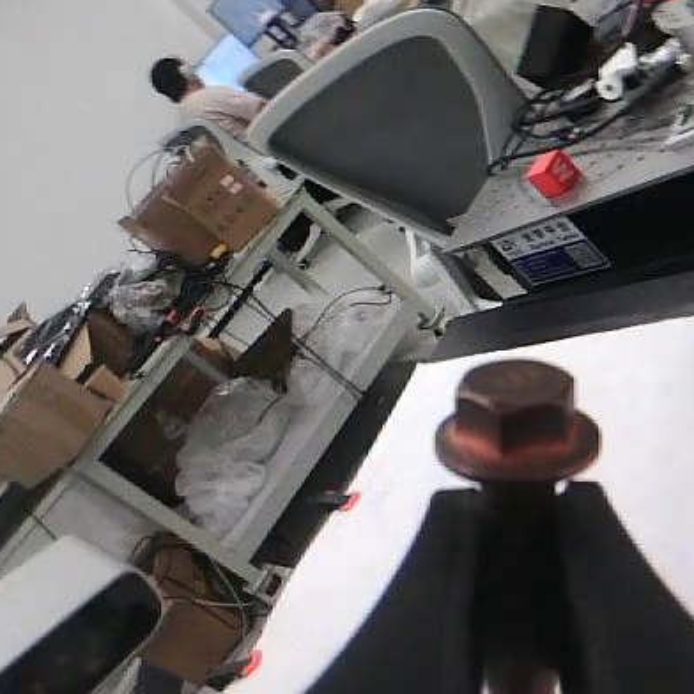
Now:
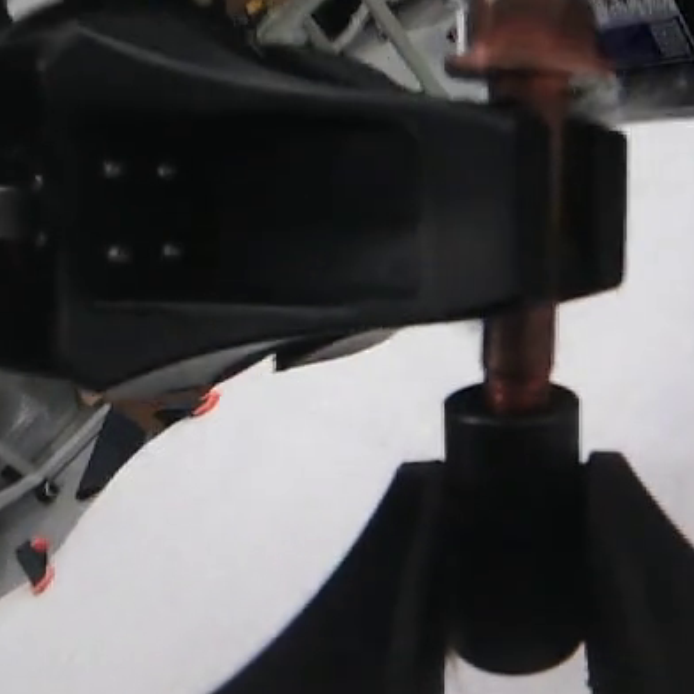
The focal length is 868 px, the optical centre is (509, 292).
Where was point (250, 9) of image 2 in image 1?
[215, 255]
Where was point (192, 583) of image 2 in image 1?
out of view
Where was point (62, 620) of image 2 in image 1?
out of view
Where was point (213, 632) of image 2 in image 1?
out of view
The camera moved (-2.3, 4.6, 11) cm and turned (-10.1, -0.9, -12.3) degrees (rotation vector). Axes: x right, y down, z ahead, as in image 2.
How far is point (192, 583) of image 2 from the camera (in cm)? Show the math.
Same point in image 1: out of view, so can't triangulate
Depth by eye ≈ 50.6 cm
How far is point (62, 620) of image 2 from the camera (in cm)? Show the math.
Same point in image 1: out of view, so can't triangulate
Depth by eye ≈ 55.8 cm
